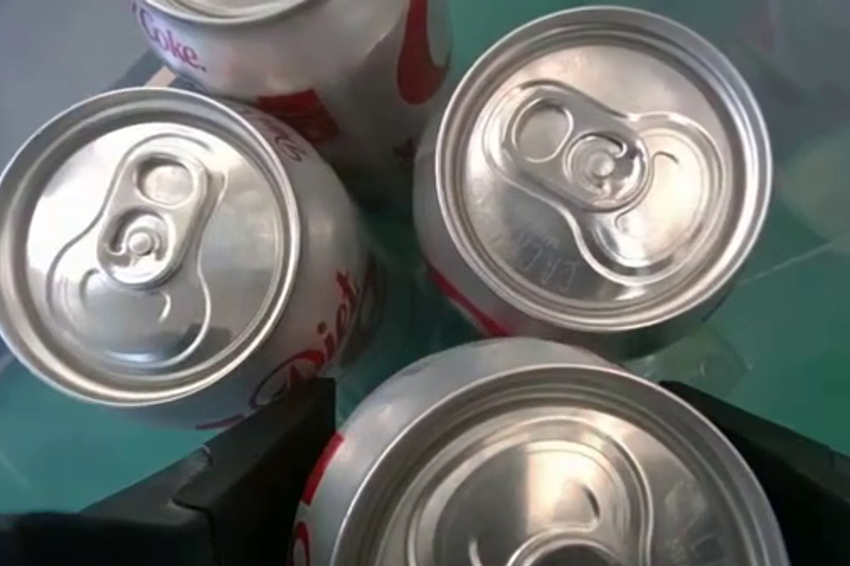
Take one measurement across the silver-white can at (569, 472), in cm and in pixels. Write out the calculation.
Physical size ≈ 5.7 cm
Opposite edges: (317, 472), (753, 472)
Apparent size = 753 − 317 = 436 px
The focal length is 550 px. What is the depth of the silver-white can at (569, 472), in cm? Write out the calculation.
Distance from the camera = focal length × physical size / apparent size = 550 × 5.7 / 436 = 7.2 cm
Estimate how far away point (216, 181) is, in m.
0.100
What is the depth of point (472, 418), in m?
0.069
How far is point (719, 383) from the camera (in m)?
0.209
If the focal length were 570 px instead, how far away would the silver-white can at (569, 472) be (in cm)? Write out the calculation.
Distance from the camera = focal length × physical size / apparent size = 570 × 5.7 / 436 = 7.5 cm
